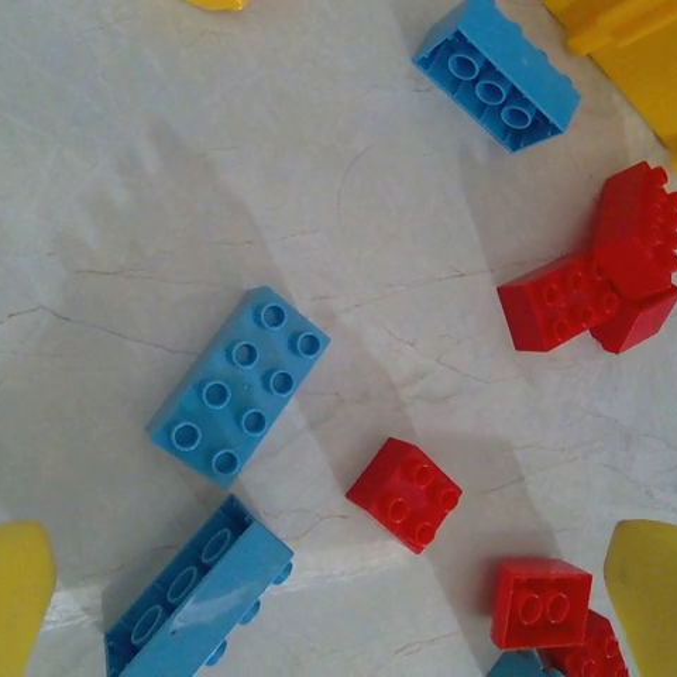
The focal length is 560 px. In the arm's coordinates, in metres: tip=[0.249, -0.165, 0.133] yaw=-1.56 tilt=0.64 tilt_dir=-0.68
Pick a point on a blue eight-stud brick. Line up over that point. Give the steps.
Blue eight-stud brick: pixel (237, 384)
Spot straight below the gripper: (201, 455)
Offset right in the image ≈ 0.012 m
Offset up in the image ≈ 0.022 m
Image right, in the arm's axes = (cos(yaw), sin(yaw)) = (cos(-1.56), sin(-1.56)) = (0.011, -1.000)
Image up, in the arm's axes = (-sin(yaw), cos(yaw)) = (1.000, 0.011)
Move = offset right * image right + offset up * image up = 0.012 * (0.011, -1.000) + 0.022 * (1.000, 0.011) = (0.022, -0.012) m
Goal = tip + move = (0.249, -0.165) + (0.022, -0.012) = (0.271, -0.177) m
Length of the move = sqrt(0.022^2 + (-0.012)^2) = 0.025 m
Already lined up (within 0.02 m)? 0.025 >= 0.02, so no
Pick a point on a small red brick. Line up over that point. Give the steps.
Small red brick: pixel (405, 494)
Spot straight below the gripper: (201, 455)
Offset right in the image ≈ 0.077 m
Offset up in the image ≈ -0.022 m
Image right, in the arm's axes = (cos(yaw), sin(yaw)) = (cos(-1.56), sin(-1.56)) = (0.011, -1.000)
Image up, in the arm's axes = (-sin(yaw), cos(yaw)) = (1.000, 0.011)
Move = offset right * image right + offset up * image up = 0.077 * (0.011, -1.000) + (-0.022) * (1.000, 0.011) = (-0.021, -0.077) m
Goal = tip + move = (0.249, -0.165) + (-0.021, -0.077) = (0.228, -0.242) m
Length of the move = sqrt((-0.021)^2 + (-0.077)^2) = 0.080 m
Already lined up (within 0.02 m)? 0.080 >= 0.02, so no
